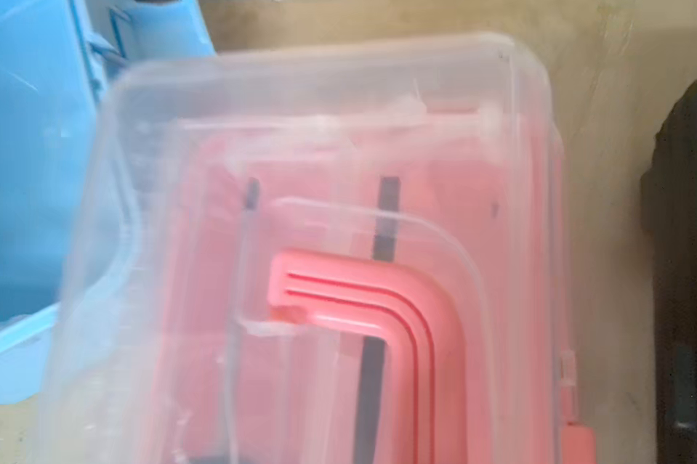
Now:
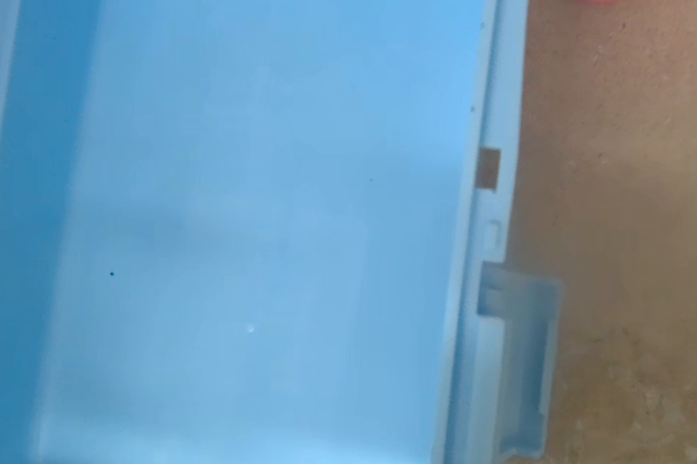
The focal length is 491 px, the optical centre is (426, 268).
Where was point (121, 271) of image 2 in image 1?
out of view
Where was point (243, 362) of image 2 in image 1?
out of view
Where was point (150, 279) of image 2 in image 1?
out of view
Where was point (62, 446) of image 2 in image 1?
out of view
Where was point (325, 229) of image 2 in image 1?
out of view
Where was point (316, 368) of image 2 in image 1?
out of view
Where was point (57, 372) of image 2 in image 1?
out of view
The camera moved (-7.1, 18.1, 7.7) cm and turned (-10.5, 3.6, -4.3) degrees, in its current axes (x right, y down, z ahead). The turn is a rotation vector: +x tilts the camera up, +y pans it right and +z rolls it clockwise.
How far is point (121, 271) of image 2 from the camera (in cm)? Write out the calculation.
Match in image 1: out of view, so can't triangulate
Depth ~ 16.3 cm
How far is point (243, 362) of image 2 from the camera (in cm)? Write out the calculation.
Match in image 1: out of view, so can't triangulate
Depth ~ 16.0 cm
